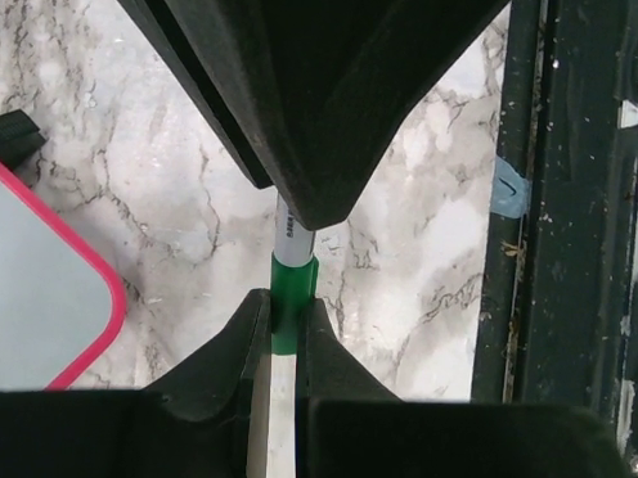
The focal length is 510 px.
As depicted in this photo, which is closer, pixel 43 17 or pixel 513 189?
pixel 43 17

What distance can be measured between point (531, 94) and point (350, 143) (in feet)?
0.81

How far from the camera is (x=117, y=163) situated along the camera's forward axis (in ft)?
0.80

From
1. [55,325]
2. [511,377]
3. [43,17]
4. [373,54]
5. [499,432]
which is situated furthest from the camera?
[511,377]

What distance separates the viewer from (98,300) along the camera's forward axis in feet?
0.69

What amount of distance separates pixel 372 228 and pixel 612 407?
0.18 metres

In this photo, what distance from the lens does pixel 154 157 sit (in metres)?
0.25

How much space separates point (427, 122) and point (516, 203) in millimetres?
70

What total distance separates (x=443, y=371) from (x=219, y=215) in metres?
0.15

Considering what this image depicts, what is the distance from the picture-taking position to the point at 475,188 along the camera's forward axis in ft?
0.92

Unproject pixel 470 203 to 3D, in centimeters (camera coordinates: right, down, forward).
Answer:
(8.3, -1.9, 28.0)

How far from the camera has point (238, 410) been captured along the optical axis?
7.1 cm

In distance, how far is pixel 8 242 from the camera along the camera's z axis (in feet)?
0.66

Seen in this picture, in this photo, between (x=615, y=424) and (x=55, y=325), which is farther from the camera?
(x=615, y=424)

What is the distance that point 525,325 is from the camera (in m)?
0.29

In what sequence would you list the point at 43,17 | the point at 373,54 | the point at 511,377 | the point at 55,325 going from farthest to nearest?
the point at 511,377 → the point at 43,17 → the point at 55,325 → the point at 373,54

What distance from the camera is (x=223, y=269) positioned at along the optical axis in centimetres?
25.3

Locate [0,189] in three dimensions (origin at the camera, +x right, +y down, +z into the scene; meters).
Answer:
(-0.134, -0.021, 0.207)

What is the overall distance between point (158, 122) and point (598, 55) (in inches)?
10.00

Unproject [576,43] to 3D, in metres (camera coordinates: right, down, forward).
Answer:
(0.150, -0.114, 0.298)

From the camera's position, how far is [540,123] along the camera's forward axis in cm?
29.5

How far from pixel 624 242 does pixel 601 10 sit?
5.39 inches

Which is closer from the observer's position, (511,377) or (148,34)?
(148,34)
